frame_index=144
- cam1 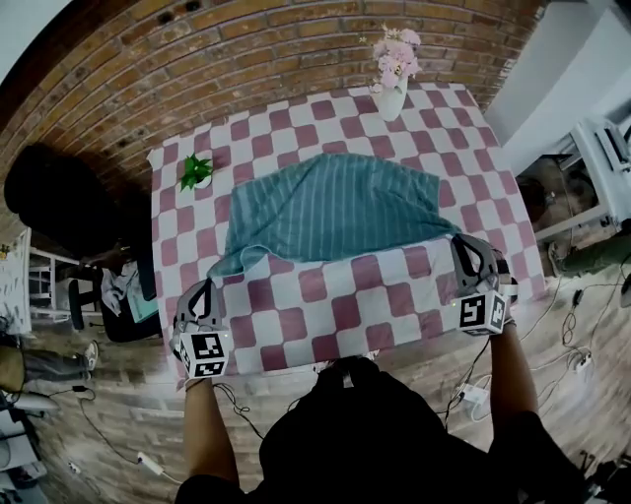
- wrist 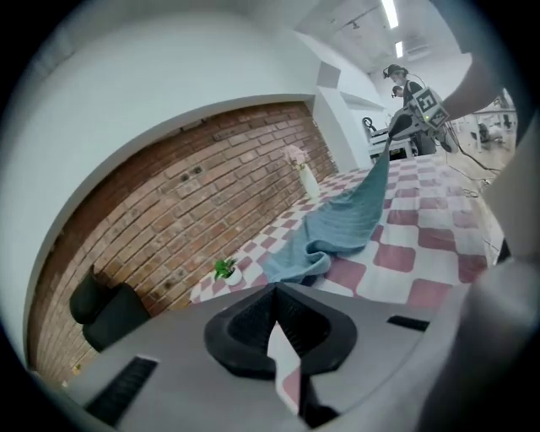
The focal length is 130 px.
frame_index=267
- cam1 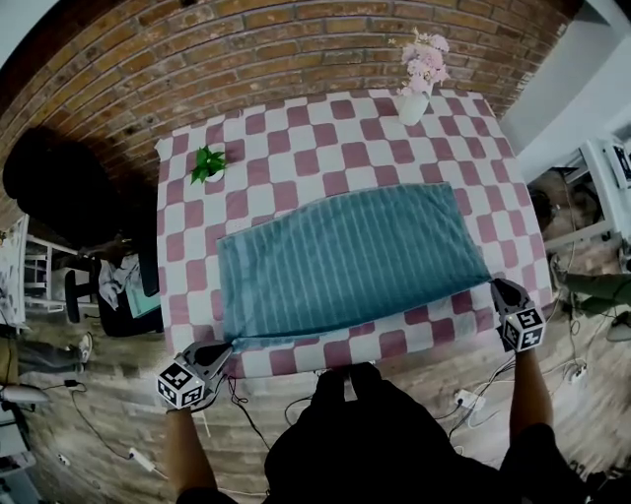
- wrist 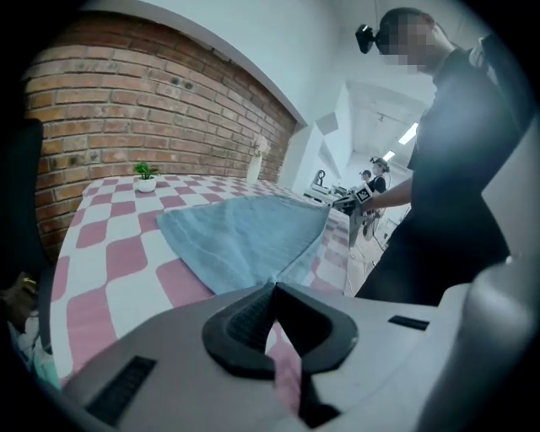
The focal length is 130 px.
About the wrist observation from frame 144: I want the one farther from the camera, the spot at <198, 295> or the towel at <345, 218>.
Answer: spot at <198, 295>
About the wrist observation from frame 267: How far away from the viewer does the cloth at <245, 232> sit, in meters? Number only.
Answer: 0.28
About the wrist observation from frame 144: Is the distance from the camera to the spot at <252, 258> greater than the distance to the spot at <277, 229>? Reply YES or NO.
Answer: NO
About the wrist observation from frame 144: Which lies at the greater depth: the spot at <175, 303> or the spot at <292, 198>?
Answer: spot at <292, 198>
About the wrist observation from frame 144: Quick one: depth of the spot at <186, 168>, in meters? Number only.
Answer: 0.52
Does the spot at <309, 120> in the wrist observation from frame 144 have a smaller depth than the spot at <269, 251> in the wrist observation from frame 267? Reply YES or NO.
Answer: NO
